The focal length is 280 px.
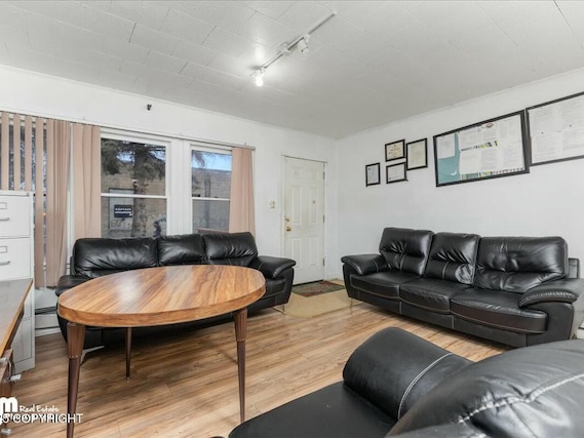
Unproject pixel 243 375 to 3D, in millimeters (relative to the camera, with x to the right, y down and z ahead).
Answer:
(-251, 825, 1480)

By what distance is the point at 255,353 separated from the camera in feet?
7.73

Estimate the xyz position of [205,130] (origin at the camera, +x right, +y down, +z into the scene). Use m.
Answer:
(-1.16, -1.19, 3.83)

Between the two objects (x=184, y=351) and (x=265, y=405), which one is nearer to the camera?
(x=265, y=405)

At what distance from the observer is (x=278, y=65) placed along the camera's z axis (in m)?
2.67

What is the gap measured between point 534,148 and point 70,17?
14.1 feet

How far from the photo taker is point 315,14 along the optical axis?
1.98 metres

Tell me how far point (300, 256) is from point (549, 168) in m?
3.42

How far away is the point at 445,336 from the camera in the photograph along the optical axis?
2616 mm

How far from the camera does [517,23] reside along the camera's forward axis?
204 centimetres

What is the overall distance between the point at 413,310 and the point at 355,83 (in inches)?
97.3

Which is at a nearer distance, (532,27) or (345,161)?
(532,27)

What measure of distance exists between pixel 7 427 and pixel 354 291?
3.01 metres

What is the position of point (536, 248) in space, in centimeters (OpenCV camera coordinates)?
(232, 28, 261)

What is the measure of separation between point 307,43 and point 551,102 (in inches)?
102

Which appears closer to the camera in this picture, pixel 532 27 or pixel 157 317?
pixel 157 317

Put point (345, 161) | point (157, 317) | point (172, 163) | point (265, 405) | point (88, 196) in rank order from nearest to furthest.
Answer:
point (157, 317) < point (265, 405) < point (88, 196) < point (172, 163) < point (345, 161)

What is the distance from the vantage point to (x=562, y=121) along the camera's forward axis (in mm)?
2732

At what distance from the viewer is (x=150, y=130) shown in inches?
134

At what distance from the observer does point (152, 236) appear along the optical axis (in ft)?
11.6

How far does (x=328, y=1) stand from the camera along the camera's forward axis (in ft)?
6.06

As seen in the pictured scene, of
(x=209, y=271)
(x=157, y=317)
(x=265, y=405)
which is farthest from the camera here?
(x=209, y=271)

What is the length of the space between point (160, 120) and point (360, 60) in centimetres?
244
